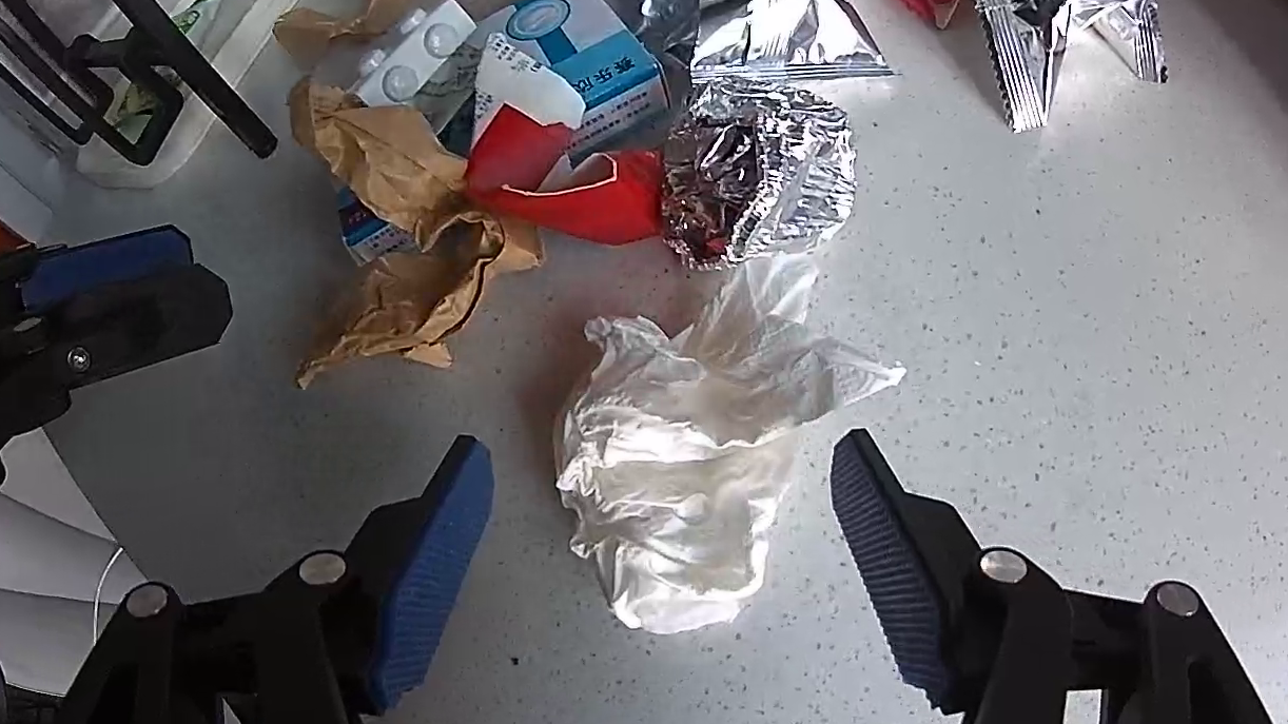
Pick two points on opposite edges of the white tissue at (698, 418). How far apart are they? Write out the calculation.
Actual size: about 8.2 cm
Endpoints: (596, 569), (807, 257)
Size in the image = sqrt((807 - 596)^2 + (569 - 257)^2) = 377 px
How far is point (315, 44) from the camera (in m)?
0.24
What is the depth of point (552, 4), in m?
0.20
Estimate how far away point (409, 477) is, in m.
0.16
